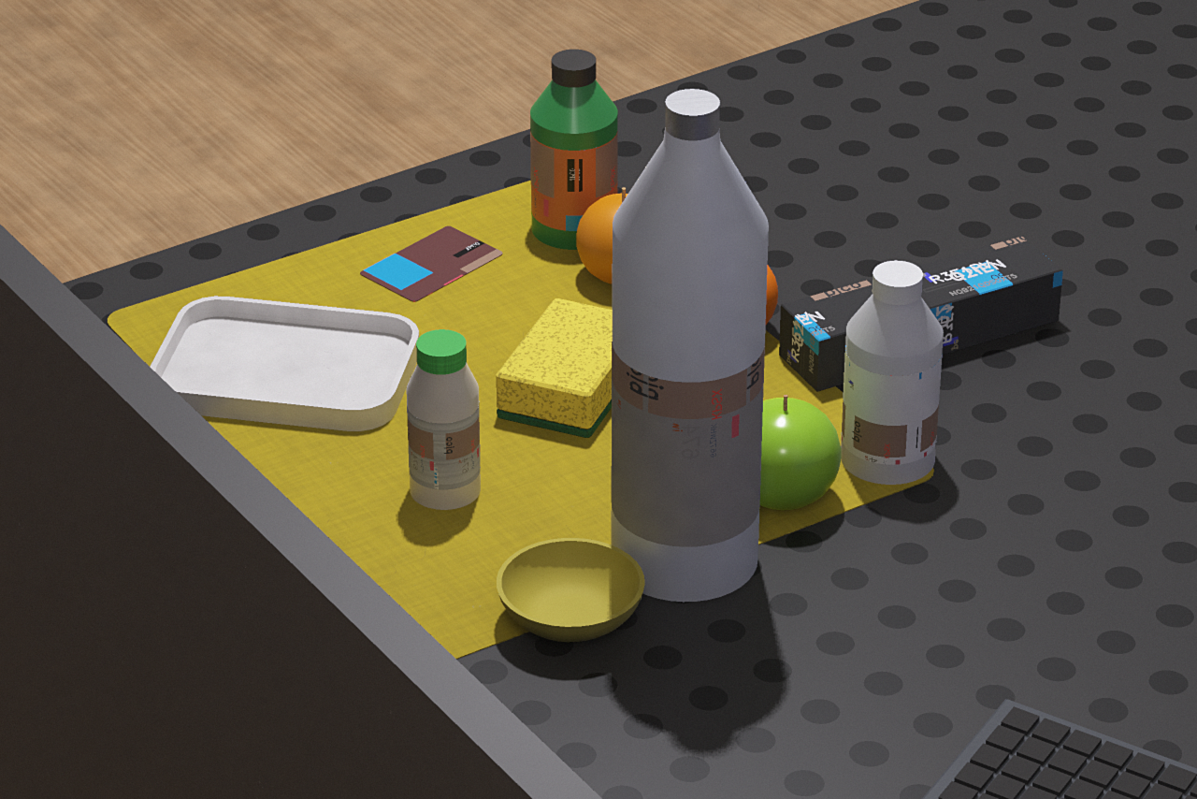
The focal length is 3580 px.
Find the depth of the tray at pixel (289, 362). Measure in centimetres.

I'd estimate 232 centimetres.

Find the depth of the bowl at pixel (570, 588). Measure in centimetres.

I'd estimate 211 centimetres.

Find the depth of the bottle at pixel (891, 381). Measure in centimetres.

I'd estimate 217 centimetres.

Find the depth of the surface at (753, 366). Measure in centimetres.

I'd estimate 204 centimetres.

